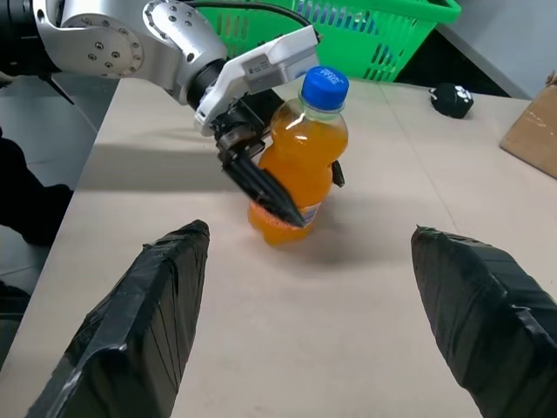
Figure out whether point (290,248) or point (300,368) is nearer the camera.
point (300,368)
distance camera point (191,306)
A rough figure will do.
approx. 87 millimeters
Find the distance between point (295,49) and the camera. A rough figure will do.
approx. 219 millimeters
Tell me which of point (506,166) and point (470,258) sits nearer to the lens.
point (470,258)
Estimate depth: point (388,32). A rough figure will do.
approx. 508 millimeters
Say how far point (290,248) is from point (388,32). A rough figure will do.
approx. 395 millimeters
